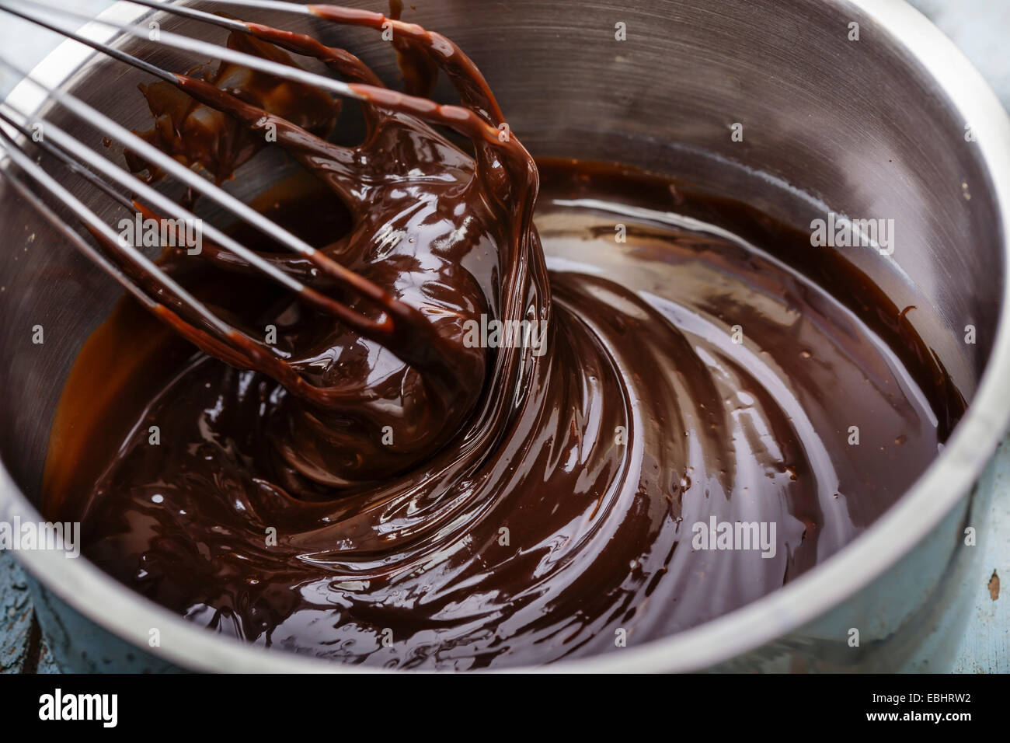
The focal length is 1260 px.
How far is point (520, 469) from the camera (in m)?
0.230
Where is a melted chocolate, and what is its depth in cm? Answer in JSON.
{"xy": [484, 434], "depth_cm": 23.5}
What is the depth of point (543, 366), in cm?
23.8
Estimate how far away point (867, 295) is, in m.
0.248
